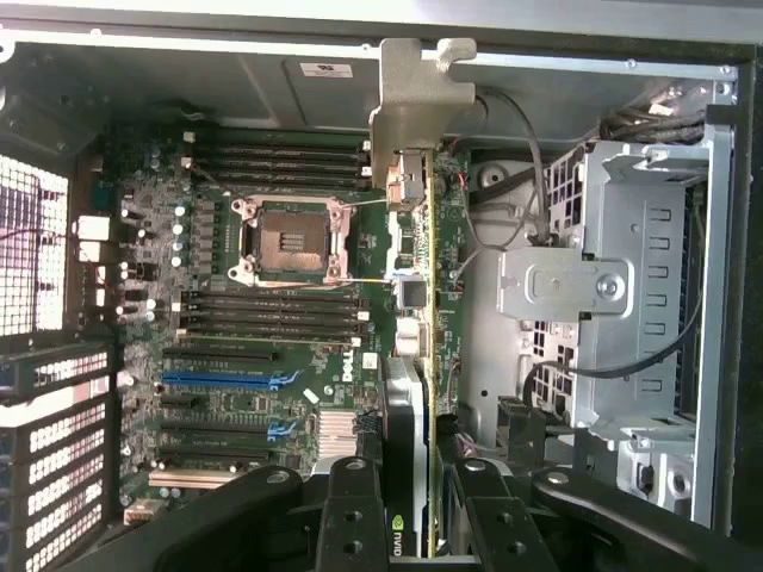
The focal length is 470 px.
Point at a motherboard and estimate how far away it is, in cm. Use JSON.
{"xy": [268, 280], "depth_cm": 38.7}
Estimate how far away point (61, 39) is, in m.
0.238
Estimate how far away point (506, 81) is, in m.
0.278
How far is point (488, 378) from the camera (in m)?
0.407
